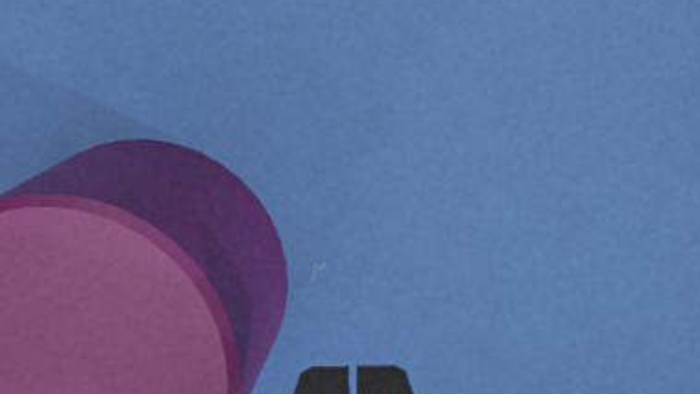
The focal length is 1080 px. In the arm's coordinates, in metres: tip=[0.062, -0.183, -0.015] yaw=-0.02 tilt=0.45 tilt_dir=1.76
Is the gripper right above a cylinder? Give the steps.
Cylinder: at (85, 339)
Spot straight below the gripper: (379, 278)
Gap right in the picture ~ -0.029 m
Gap up in the picture ~ 0.003 m
Picture right, in the arm's axes = (cos(yaw), sin(yaw)) = (cos(-0.02), sin(-0.02)) = (1.000, -0.020)
Picture up, in the arm's axes = (-sin(yaw), cos(yaw)) = (0.020, 1.000)
Move = gap right * picture right + gap up * picture up = -0.029 * (1.000, -0.020) + 0.003 * (0.020, 1.000) = (-0.029, 0.004) m
New position = tip + move = (0.062, -0.183) + (-0.029, 0.004) = (0.033, -0.179) m
Length of the move = sqrt((-0.029)**2 + 0.004**2) = 0.029 m
Lined up (within 0.02 m)? 0.029 >= 0.02, so no
